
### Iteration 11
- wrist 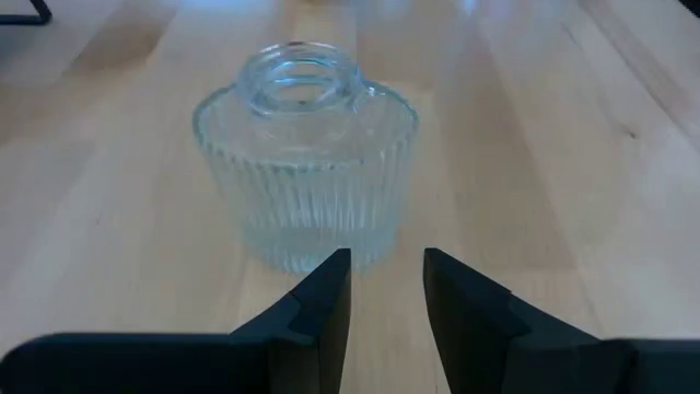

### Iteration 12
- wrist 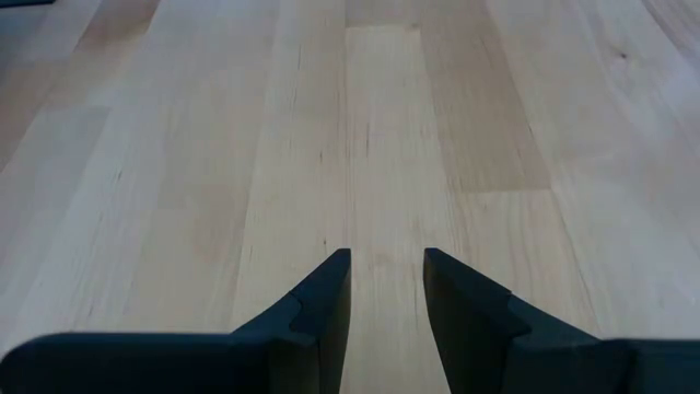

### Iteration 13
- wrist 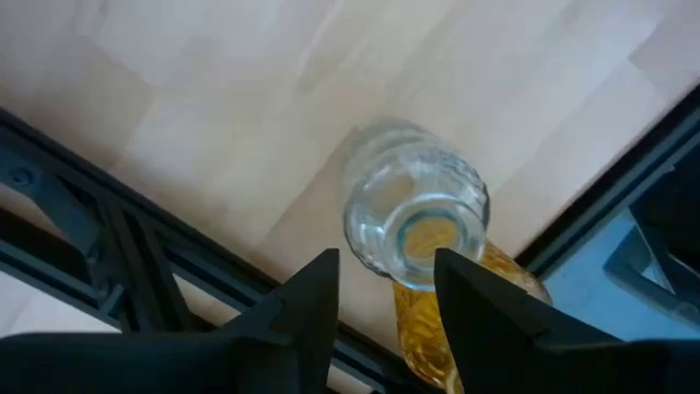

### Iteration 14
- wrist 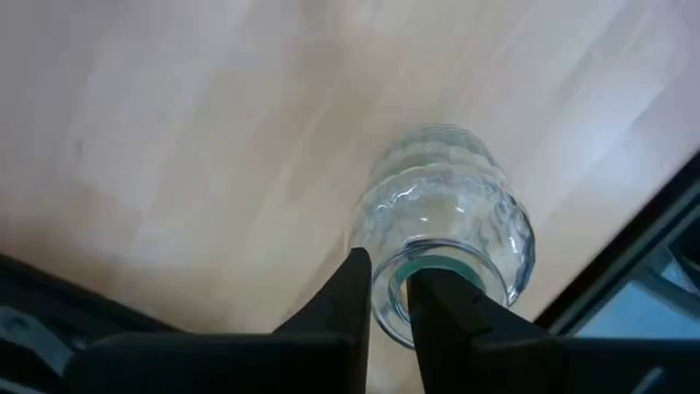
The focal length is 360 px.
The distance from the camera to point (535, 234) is 21.0 centimeters.
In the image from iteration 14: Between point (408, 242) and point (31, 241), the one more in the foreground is point (408, 242).
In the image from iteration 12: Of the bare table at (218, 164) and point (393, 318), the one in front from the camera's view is point (393, 318).
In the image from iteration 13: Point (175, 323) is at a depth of 15.8 centimeters.
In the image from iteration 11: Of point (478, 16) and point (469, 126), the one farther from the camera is point (478, 16).
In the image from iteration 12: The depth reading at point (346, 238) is 15.6 centimeters.
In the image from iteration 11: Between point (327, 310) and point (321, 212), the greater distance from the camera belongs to point (321, 212).
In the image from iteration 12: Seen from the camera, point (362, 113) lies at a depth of 19.2 centimeters.
